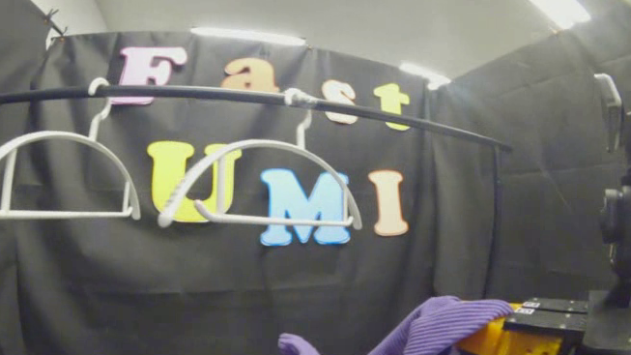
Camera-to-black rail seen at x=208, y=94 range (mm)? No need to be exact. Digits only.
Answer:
359
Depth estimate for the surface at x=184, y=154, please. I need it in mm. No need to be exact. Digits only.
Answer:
1008
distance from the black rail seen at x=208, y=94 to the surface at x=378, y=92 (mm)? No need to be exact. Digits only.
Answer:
1231
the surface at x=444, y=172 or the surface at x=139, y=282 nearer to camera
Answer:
surface at x=139, y=282
